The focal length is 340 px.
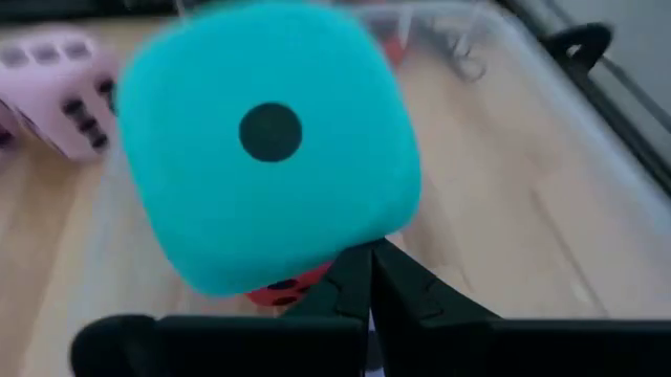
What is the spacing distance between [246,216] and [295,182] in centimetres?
1.7

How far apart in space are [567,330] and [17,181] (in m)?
0.407

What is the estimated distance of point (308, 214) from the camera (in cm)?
9.8

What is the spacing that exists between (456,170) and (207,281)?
270 millimetres

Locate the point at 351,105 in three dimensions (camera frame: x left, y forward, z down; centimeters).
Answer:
(-0.5, 10.5, -2.6)

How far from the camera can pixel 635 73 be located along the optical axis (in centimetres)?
37.9

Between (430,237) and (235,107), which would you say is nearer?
(235,107)

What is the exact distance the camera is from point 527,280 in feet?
0.850

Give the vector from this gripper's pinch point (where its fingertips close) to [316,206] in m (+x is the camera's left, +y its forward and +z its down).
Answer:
(0.016, -0.011, -0.014)

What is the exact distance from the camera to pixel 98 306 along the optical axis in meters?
0.245

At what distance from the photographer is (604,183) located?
0.310 m

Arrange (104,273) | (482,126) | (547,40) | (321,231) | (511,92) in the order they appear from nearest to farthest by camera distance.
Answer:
1. (321,231)
2. (104,273)
3. (482,126)
4. (511,92)
5. (547,40)

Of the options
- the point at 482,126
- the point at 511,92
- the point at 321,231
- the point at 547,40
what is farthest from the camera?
the point at 547,40

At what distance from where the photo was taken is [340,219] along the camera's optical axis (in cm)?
9.9

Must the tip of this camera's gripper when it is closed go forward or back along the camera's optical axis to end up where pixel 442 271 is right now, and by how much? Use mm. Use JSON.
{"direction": "forward", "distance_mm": 153}

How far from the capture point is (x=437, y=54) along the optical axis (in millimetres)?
423

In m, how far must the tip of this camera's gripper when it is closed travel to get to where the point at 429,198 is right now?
0.205

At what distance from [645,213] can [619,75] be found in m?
0.175

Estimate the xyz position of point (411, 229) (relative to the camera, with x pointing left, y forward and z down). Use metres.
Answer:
(-0.062, 0.283, 0.033)

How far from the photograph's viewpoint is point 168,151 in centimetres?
9.8

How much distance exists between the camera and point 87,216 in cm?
28.7

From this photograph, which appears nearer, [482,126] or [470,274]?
[470,274]

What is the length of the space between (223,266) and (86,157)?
0.920 feet

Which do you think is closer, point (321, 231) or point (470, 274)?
point (321, 231)

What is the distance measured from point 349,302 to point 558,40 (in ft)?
1.561

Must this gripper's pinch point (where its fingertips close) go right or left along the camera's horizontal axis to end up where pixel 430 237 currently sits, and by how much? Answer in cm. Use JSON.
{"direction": "right", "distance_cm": 6.6}

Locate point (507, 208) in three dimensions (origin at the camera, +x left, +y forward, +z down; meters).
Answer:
(-0.149, 0.296, 0.017)
